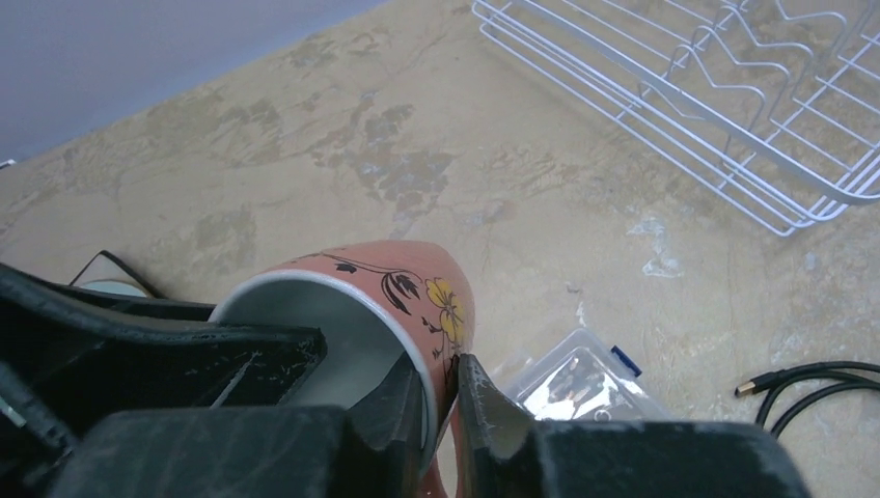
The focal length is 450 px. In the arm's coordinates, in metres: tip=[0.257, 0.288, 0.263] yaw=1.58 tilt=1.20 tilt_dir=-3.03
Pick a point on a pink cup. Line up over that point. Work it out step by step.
Pink cup: at (405, 280)
Where the gripper would land: (441, 365)
Offset right in the image: about -0.007 m
Offset up in the image: about 0.023 m
Image right, in the arm's axes = (cos(yaw), sin(yaw)) = (cos(1.58), sin(1.58)) = (-0.009, 1.000)
Image up, in the arm's axes = (-sin(yaw), cos(yaw)) = (-1.000, -0.009)
Move = offset right * image right + offset up * image up = -0.007 * (-0.009, 1.000) + 0.023 * (-1.000, -0.009) = (-0.023, -0.007) m
New position = tip + move = (0.257, 0.288) + (-0.023, -0.007) = (0.234, 0.281) m
Distance to move = sqrt((-0.023)^2 + (-0.007)^2) = 0.024 m
Lined up before the move (within 0.02 m)? 0.024 >= 0.02, so no
